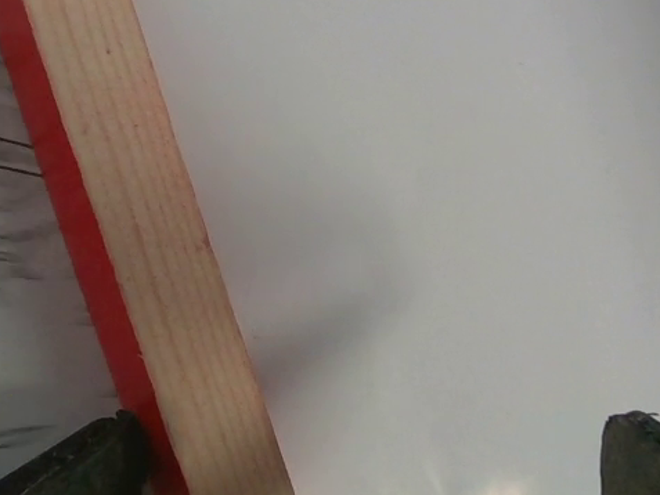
**Give me the range from the camera to the surface at (594, 297). Measure in cm.**
18.9cm

**What is the distance between the camera and the surface at (559, 288) in cm?**
17.9cm

**Guess how far the surface at (259, 421) is from the lens. Measure in cm.**
9.8cm

**How far off is the surface at (129, 210) from whoever took this picture in cm?**
9.0cm

**In the actual world, the surface at (158, 282) is how far from the surface at (594, 297) in cm?**
14.8cm

